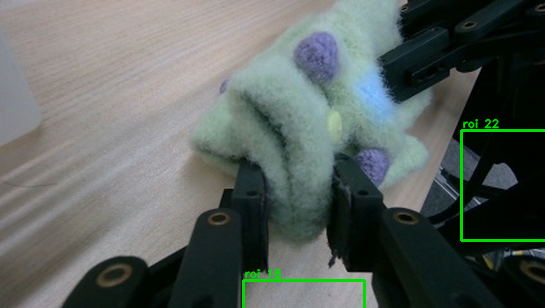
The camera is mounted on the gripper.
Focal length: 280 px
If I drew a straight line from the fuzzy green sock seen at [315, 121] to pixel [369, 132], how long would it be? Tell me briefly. Just about 2.4 cm.
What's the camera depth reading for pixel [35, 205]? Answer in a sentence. The depth is 8.6 cm.
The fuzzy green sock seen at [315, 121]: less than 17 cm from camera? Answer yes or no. yes
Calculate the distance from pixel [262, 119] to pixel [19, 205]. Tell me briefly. Roughly 7.8 cm in a straight line.
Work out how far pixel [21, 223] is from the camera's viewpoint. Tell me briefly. Around 8.2 cm.
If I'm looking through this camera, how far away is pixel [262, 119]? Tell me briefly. About 8.4 cm.
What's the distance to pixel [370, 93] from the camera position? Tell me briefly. Around 9.6 cm.
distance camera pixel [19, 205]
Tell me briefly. Depth: 8.4 cm.
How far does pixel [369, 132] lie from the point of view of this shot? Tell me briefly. Maybe 9.4 cm.
